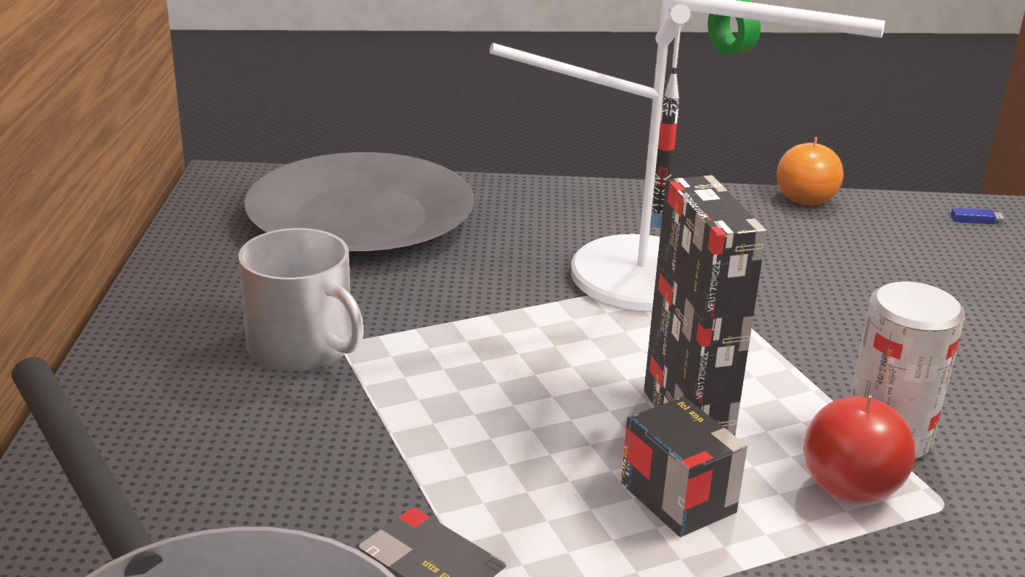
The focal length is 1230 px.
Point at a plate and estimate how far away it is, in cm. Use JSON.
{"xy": [362, 199], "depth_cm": 126.8}
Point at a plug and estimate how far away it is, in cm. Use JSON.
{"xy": [975, 215], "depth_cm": 127.2}
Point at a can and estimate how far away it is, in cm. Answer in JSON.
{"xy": [909, 354], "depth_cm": 86.7}
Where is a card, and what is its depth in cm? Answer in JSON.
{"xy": [429, 550], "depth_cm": 81.5}
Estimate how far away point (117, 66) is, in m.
1.132
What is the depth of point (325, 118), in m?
3.497
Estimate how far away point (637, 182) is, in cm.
133.6
